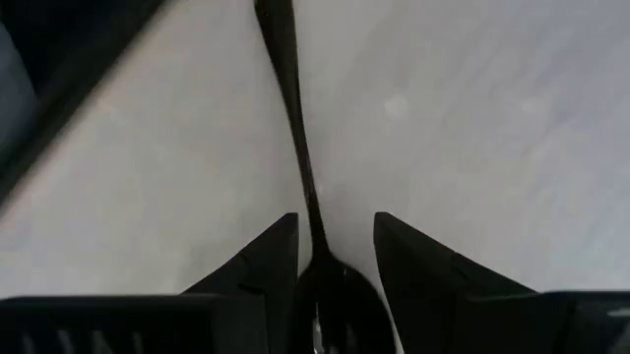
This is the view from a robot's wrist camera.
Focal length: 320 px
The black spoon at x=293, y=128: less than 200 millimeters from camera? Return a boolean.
True

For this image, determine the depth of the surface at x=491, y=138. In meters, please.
0.136

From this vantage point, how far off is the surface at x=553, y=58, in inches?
5.6

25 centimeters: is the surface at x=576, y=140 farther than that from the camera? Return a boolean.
False

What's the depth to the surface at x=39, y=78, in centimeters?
13.8

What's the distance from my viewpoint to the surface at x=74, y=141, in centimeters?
13.5

